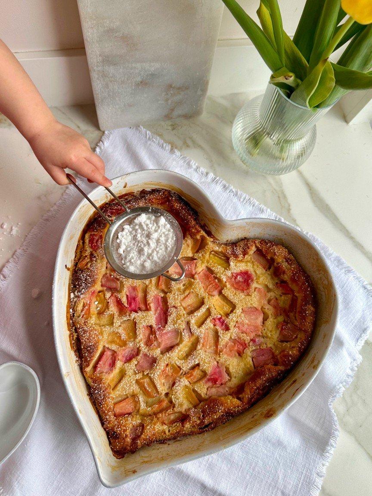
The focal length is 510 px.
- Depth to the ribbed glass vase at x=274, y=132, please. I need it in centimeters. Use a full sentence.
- The ribbed glass vase at x=274, y=132 is at a depth of 54.8 centimeters.
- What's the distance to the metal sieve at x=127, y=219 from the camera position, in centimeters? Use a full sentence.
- From where the picture was taken, the metal sieve at x=127, y=219 is about 50.6 centimeters away.
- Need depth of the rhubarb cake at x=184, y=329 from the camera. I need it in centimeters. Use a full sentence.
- The estimated depth of the rhubarb cake at x=184, y=329 from the camera is 50.6 centimeters.
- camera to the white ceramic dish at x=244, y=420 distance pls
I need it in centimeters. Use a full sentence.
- The white ceramic dish at x=244, y=420 appears at a camera distance of 48.6 centimeters.
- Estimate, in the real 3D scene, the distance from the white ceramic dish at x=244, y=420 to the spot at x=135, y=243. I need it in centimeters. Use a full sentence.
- Measured in 3D, the distance from the white ceramic dish at x=244, y=420 to the spot at x=135, y=243 is 19.9 centimeters.
